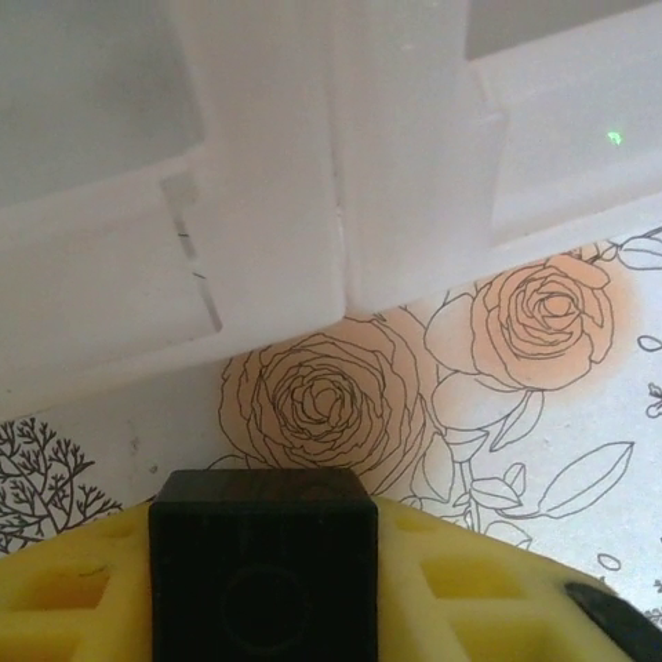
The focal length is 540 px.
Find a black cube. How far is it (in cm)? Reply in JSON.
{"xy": [265, 555], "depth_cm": 7.5}
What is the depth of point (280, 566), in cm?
7.5
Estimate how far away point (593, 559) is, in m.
0.097
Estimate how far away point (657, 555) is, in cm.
9.7
